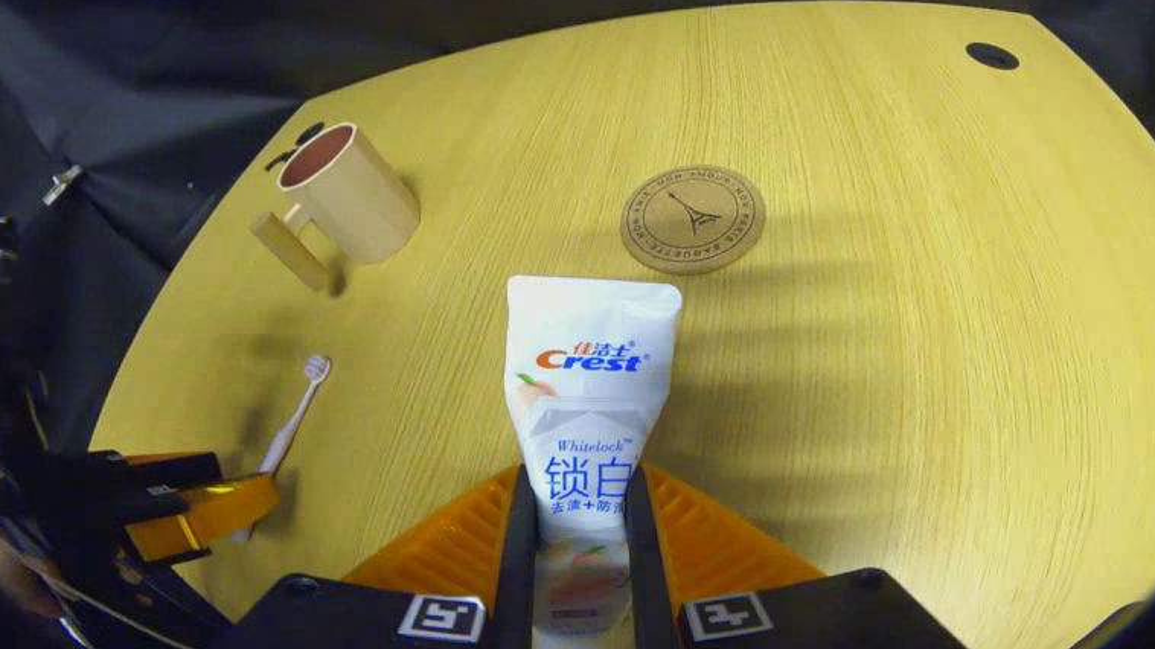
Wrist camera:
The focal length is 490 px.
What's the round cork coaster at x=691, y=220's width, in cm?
Probably around 9.6cm.

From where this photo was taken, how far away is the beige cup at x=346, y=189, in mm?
Estimated at 340mm.

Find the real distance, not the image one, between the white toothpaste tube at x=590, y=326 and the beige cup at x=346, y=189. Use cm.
It comes to 28.8cm.

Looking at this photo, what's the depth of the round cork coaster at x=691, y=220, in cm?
Roughly 31.8cm.

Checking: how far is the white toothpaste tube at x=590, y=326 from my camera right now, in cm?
12.8cm, roughly.

